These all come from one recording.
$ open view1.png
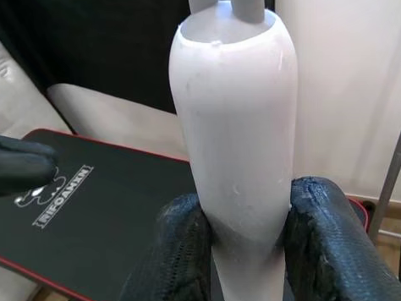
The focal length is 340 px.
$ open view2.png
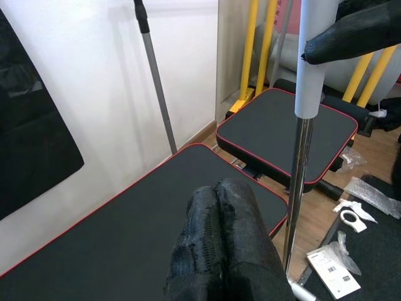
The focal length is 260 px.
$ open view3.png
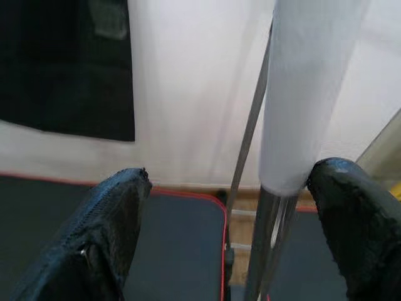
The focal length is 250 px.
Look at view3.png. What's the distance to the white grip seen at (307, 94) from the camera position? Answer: Maybe 0.072 m.
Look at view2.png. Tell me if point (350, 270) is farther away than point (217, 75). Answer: nope
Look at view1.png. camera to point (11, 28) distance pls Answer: 0.877 m from the camera.
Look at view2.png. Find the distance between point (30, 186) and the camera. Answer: About 0.621 m.
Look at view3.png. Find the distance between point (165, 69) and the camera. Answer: I'd say 0.574 m.
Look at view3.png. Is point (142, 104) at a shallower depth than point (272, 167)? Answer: nope
